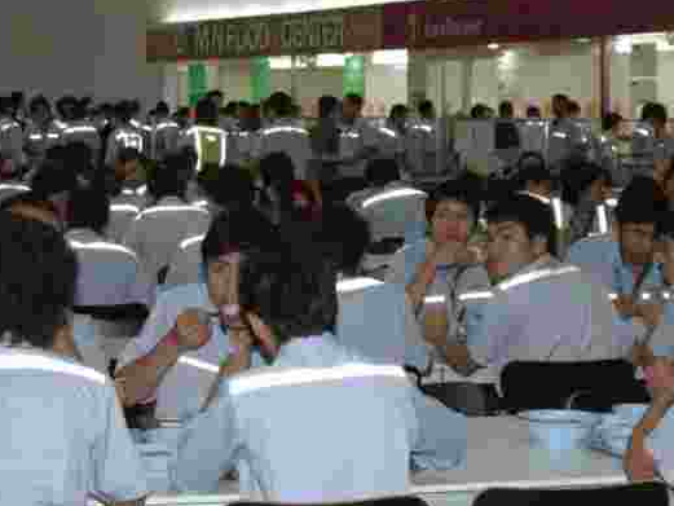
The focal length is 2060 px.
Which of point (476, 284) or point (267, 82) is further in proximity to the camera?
point (267, 82)

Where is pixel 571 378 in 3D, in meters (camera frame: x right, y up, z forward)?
(0.65, -0.35, 5.70)

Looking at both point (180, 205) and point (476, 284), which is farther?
point (180, 205)

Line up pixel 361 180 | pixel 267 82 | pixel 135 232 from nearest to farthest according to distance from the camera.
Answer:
1. pixel 135 232
2. pixel 361 180
3. pixel 267 82

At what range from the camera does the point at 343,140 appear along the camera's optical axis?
17.8 metres

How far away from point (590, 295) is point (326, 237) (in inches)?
42.4

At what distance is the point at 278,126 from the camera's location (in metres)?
17.3

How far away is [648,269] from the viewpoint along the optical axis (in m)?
7.72

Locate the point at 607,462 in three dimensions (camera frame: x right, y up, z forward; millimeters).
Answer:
(609, -472, 4635)

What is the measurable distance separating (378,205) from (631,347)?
4.91m

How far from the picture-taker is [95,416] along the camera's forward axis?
3580mm

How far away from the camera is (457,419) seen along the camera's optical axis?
4342 mm

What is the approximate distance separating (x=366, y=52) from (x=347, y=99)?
3330 mm

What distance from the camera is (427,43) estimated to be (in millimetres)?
19686

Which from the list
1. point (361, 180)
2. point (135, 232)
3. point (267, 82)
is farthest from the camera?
point (267, 82)

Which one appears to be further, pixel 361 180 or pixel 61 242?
pixel 361 180

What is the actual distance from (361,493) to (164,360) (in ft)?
3.67

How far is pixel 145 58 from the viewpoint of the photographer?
26177mm

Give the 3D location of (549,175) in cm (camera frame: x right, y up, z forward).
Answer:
(109, 40, 1057)

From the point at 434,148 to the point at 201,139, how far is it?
2.53 meters

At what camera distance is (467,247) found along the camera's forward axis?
7393mm

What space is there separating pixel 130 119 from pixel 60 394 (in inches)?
603

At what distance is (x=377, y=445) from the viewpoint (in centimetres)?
393
